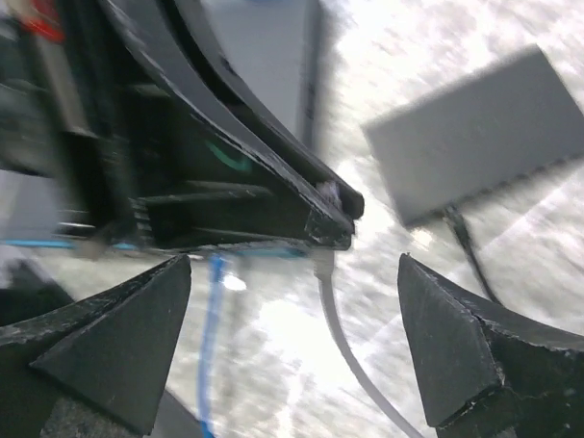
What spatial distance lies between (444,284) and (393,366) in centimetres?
23.6

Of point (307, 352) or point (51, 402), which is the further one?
point (307, 352)

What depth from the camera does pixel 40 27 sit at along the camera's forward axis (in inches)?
4.14

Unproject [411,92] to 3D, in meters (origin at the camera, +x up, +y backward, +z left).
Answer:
(0.124, -0.366, -0.117)

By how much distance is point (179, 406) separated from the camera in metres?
0.393

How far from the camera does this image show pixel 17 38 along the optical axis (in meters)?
0.109

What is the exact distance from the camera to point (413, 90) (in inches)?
14.40

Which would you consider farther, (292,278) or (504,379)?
(292,278)

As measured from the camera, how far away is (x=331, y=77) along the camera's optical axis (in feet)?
1.337

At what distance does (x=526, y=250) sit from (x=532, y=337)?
26.6cm

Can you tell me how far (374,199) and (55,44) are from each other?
290 mm

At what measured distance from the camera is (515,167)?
290mm

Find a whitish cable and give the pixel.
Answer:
[341,346]

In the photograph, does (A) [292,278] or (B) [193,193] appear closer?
(B) [193,193]

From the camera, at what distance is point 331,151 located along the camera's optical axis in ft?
1.270

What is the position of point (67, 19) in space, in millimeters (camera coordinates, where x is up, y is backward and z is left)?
(56, -108, 63)

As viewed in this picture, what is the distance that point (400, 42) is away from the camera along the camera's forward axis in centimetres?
38.3

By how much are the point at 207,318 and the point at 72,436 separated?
0.332m
